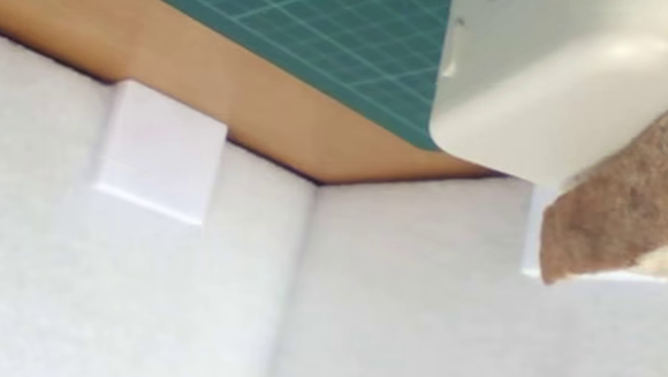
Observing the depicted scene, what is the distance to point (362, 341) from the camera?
546 mm

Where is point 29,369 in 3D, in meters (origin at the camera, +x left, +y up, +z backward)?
(0.165, -0.098, -0.464)

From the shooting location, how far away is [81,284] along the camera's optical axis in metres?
0.49

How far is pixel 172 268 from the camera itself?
0.53m

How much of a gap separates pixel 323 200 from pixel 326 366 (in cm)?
12.1

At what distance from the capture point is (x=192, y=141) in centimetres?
53.9

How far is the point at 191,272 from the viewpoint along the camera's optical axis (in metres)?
0.55

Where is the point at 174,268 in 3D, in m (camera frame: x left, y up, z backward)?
(0.100, -0.050, -0.534)

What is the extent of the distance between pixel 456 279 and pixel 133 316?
0.640 ft

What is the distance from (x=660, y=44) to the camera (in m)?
0.21

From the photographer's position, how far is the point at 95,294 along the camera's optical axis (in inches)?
19.48

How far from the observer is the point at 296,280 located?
1.984ft

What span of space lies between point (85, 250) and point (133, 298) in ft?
0.14

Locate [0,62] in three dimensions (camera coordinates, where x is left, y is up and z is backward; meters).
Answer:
(0.180, 0.068, -0.455)

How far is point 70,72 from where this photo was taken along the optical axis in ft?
1.60
